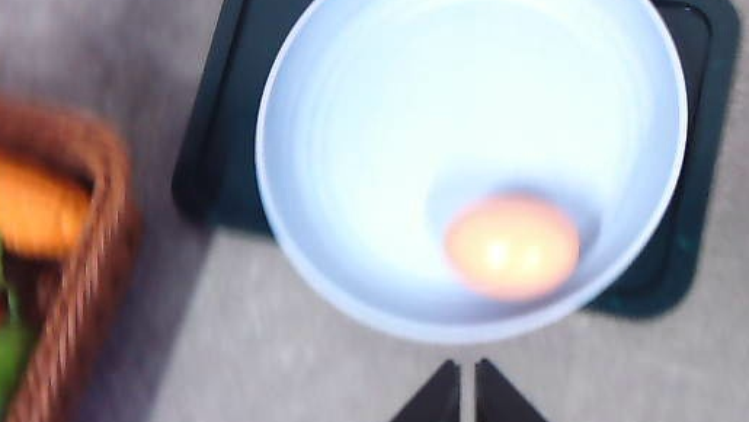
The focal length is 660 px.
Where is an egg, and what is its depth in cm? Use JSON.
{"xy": [512, 245], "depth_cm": 27.2}
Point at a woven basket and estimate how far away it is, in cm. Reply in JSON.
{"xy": [69, 141], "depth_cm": 30.9}
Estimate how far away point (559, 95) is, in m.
0.319
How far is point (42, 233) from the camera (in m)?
0.312
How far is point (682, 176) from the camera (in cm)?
30.5
